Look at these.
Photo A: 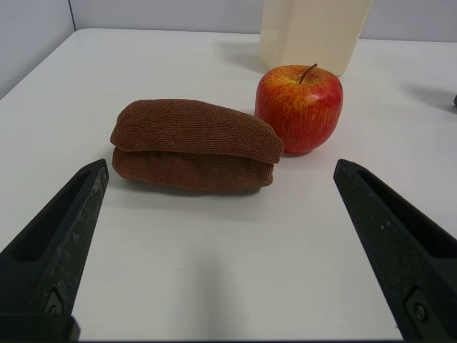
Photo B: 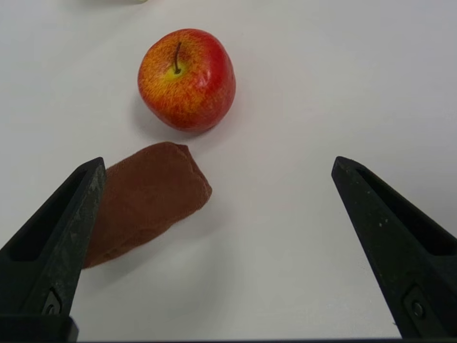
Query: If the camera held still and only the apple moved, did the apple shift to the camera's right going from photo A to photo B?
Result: no
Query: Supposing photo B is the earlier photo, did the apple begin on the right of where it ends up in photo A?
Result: no
